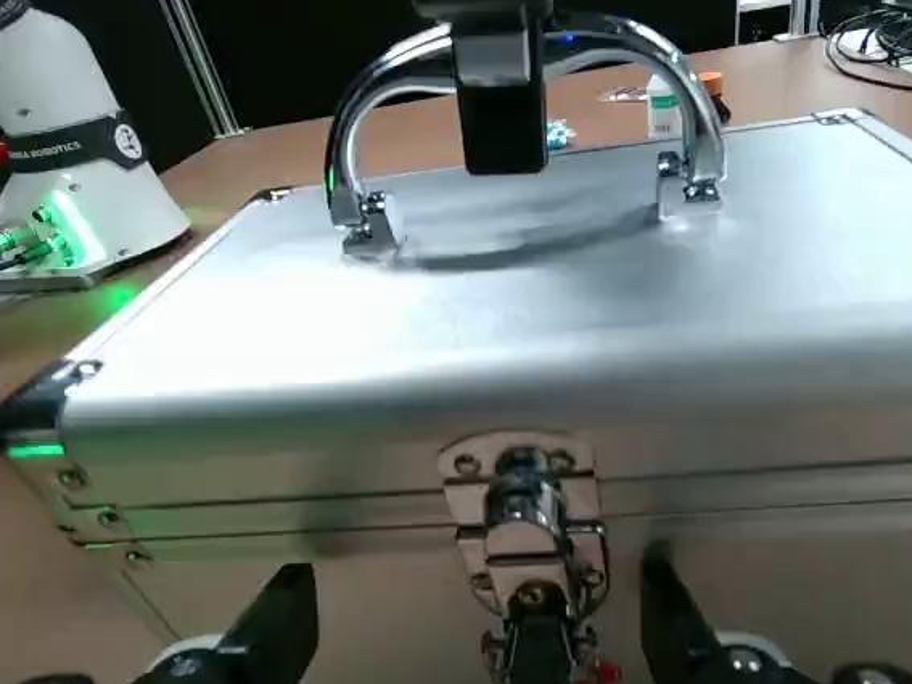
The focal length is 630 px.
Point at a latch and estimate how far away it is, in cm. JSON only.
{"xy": [520, 490], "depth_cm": 12.5}
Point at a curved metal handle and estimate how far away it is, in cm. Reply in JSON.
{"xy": [587, 42], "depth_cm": 15.0}
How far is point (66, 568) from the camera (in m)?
0.316
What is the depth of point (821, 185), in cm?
17.1
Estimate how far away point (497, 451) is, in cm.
12.6
